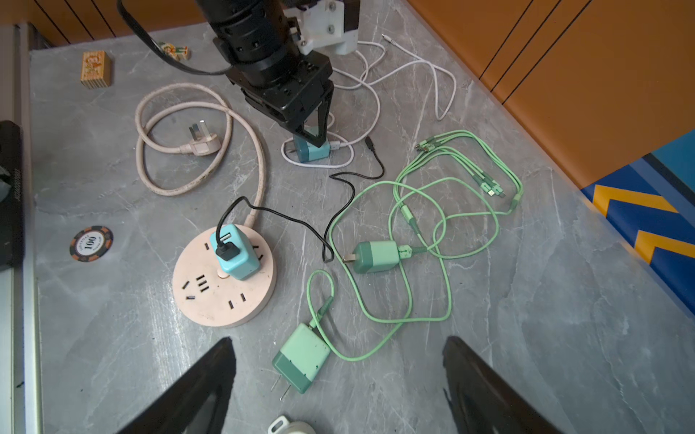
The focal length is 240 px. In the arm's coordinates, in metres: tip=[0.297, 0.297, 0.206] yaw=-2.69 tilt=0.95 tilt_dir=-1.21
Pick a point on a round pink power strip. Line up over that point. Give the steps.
Round pink power strip: at (218, 302)
Spot straight below the gripper: (320, 348)
Error right in the picture ≈ -0.103 m
Error up in the picture ≈ 0.037 m
Picture right, in the arm's axes = (cos(yaw), sin(yaw)) = (cos(-2.69), sin(-2.69)) = (-0.900, -0.436)
Picture up, in the arm's axes = (-sin(yaw), cos(yaw)) = (0.436, -0.900)
Move = error right × picture right + error up × picture up = -0.103 × (-0.900, -0.436) + 0.037 × (0.436, -0.900) = (0.109, 0.012) m
New position = tip + move = (0.297, 0.297) + (0.109, 0.012) = (0.406, 0.309) m
Distance to move = √(0.109² + 0.012²) = 0.110 m
Already lined up (within 0.02 m)? 0.110 ≥ 0.02, so no
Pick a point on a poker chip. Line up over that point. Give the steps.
Poker chip: at (90, 245)
Spot straight below the gripper: (320, 348)
Error right in the picture ≈ -0.263 m
Error up in the picture ≈ 0.093 m
Picture right, in the arm's axes = (cos(yaw), sin(yaw)) = (cos(-2.69), sin(-2.69)) = (-0.900, -0.436)
Picture up, in the arm's axes = (-sin(yaw), cos(yaw)) = (0.436, -0.900)
Move = error right × picture right + error up × picture up = -0.263 × (-0.900, -0.436) + 0.093 × (0.436, -0.900) = (0.277, 0.031) m
New position = tip + move = (0.297, 0.297) + (0.277, 0.031) = (0.574, 0.328) m
Distance to move = √(0.277² + 0.031²) = 0.279 m
Already lined up (within 0.02 m)? 0.279 ≥ 0.02, so no
